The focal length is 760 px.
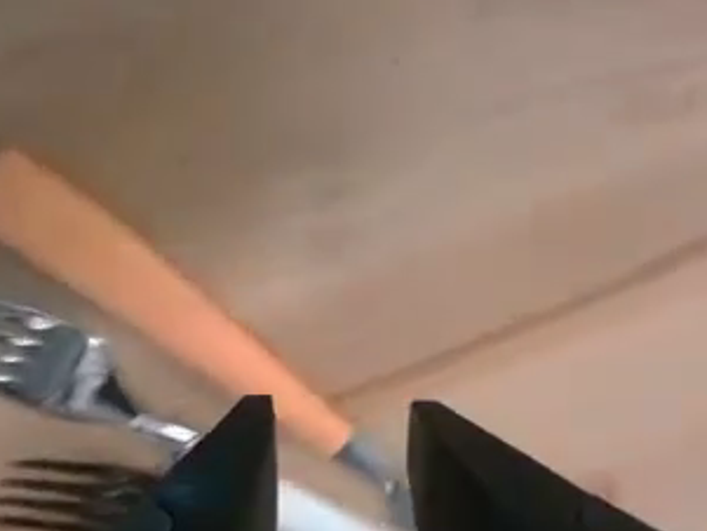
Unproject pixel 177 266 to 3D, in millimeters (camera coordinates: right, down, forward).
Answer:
(-43, 0, 182)

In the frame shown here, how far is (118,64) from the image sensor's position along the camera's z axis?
16.7 centimetres

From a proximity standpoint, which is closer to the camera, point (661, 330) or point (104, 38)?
point (104, 38)

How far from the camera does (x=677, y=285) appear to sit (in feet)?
0.74

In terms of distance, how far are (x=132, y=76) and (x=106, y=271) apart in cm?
4.4

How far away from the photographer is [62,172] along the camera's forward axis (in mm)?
169

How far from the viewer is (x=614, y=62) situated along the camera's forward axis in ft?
0.66

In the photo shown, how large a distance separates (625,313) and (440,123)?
8.0cm

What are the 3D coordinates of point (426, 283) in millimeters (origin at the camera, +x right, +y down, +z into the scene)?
(18, 5, 203)

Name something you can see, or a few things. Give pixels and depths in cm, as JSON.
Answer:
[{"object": "orange-handled fork", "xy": [144, 292], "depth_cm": 17.6}]

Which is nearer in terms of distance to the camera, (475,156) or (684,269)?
(475,156)

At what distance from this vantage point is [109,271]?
0.17 m

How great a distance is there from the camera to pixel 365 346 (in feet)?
0.66

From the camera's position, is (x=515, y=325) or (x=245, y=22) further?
(x=515, y=325)

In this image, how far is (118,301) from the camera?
17.5 centimetres

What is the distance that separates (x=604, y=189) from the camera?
211 mm

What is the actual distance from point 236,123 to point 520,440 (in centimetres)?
12.2

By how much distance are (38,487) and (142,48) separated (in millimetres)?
112
